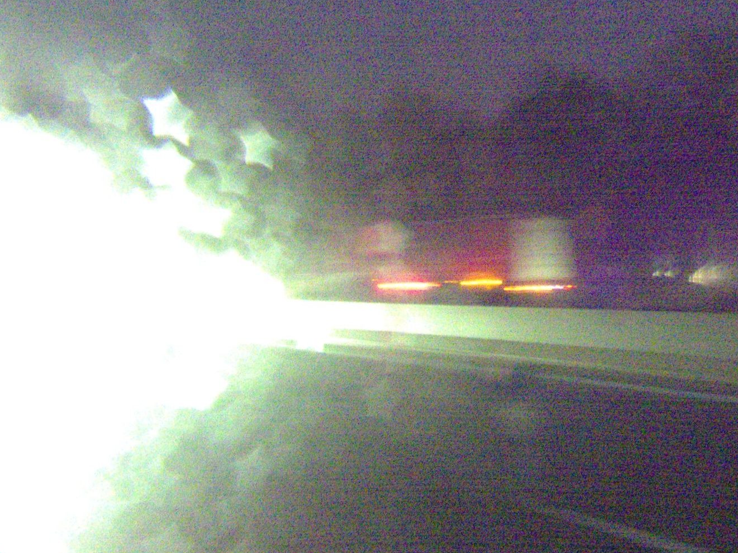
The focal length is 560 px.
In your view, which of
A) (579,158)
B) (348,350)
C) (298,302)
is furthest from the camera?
(579,158)

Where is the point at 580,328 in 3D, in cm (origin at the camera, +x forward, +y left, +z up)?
(881, -347, -83)

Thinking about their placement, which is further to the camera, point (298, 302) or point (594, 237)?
point (594, 237)

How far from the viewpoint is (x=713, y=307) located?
25.3ft

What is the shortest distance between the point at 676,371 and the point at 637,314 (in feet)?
3.48

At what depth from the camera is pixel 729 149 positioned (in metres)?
42.4

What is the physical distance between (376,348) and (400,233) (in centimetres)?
1743

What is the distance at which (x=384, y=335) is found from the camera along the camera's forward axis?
12108mm

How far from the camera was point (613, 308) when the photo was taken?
336 inches

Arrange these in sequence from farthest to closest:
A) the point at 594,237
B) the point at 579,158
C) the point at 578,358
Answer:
the point at 579,158
the point at 594,237
the point at 578,358

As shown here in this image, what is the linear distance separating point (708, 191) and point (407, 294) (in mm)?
31156

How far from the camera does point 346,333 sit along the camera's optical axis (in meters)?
13.1

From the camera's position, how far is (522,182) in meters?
57.7

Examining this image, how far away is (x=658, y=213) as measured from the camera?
1430 inches

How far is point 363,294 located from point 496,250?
12.5 meters

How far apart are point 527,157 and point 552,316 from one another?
134 ft

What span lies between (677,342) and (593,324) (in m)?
1.32

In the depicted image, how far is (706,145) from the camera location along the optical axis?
121ft

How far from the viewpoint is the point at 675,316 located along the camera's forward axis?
7785 millimetres

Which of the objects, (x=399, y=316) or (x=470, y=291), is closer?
(x=470, y=291)

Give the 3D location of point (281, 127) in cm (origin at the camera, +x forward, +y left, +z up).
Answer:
(161, 24, 41)

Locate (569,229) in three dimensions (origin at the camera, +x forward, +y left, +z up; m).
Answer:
(22.27, -8.29, 1.91)

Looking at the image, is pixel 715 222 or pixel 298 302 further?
pixel 715 222
